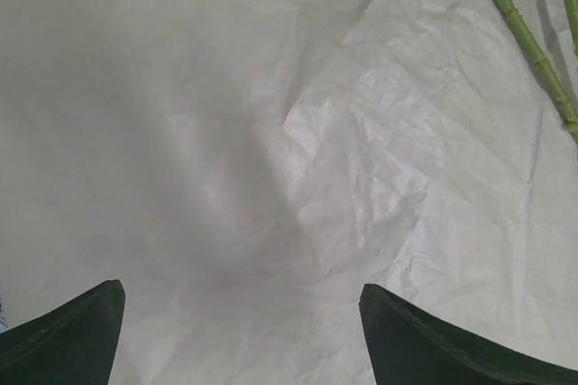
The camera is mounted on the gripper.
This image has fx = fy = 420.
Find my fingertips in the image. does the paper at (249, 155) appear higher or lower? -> higher
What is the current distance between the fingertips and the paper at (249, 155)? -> around 70 millimeters
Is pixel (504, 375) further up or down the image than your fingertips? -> down
